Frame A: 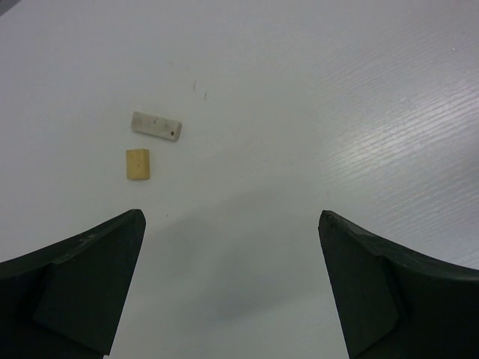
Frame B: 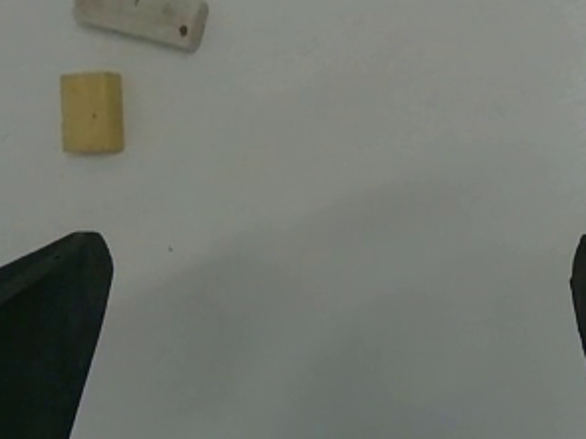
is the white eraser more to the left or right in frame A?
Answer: left
